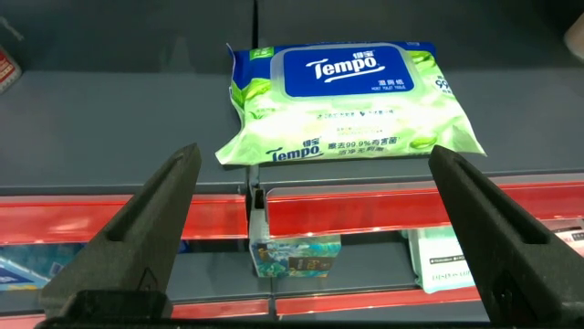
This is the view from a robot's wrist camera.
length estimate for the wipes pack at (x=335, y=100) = 16.6 cm
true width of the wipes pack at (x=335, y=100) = 9.9 cm
